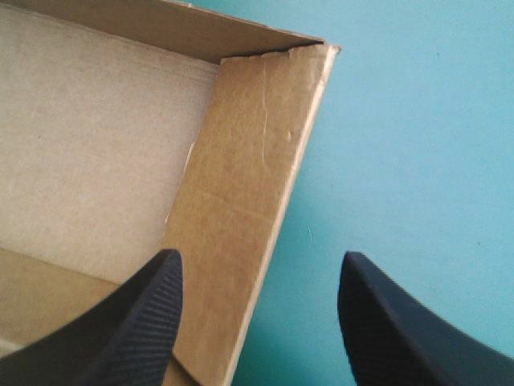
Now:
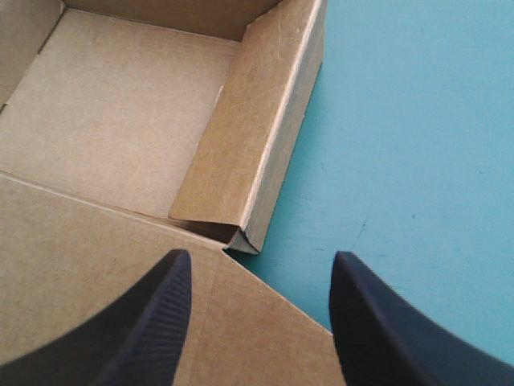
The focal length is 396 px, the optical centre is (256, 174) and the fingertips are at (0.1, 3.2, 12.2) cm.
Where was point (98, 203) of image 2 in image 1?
[54, 267]
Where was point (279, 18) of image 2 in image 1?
[264, 86]
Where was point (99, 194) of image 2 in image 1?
[54, 256]
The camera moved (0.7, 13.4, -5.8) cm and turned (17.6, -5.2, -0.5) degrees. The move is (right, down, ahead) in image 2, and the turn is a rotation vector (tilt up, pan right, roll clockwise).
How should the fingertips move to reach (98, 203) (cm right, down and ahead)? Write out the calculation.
Same point in image 1: (54, 267)
Lens distortion: small
With the camera's turn undone = (54, 267) rotated by (-17.6, 5.2, 0.5) degrees = (74, 401)
Parallax in y = 401 − 203 = 198 px
Pixels from centre = 401 − 174 = 227 px
Depth = (focal length × move down − pixels from centre × move ahead) / parallax = (396 × 13.4 − 227 × (-5.8)) / 198 = (5306.4 − (-1316.6)) / 198 = 6623 / 198 = 33.4 cm
Right of the camera ≈ -13.2 cm
Down from the camera ≈ 2.4 cm
Offset = (right, down, depth) − fingertips = (-13.2, 2.4, 33.4) − (0.1, 3.2, 12.2) = (-13.3, -0.8, 21.2) cm
Between the fingers? no
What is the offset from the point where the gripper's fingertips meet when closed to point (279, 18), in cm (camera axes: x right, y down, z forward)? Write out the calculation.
Same point in image 1: (264, 86)
Lens distortion: small
With the camera's turn undone = (264, 86) rotated by (-17.6, 5.2, 0.5) degrees = (300, 209)
Parallax in y = 209 − 18 = 191 px
Pixels from centre = 209 − 174 = 35 px
Depth = (focal length × move down − pixels from centre × move ahead) / parallax = (396 × 13.4 − 35 × (-5.8)) / 191 = (5306.4 − (-203)) / 191 = 5509.4 / 191 = 28.8 cm
Right of the camera = (x − centre x) × depth / focal length = (279 − 256) × 28.8 / 396 = 1.7 cm
Down from the camera = (y − centre y) × depth / focal length = (18 − 174) × 28.8 / 396 = -11.3 cm
Offset = (right, down, depth) − fingertips = (1.7, -11.3, 28.8) − (0.1, 3.2, 12.2) = (1.6, -14.5, 16.6) cm
Between the fingers? no
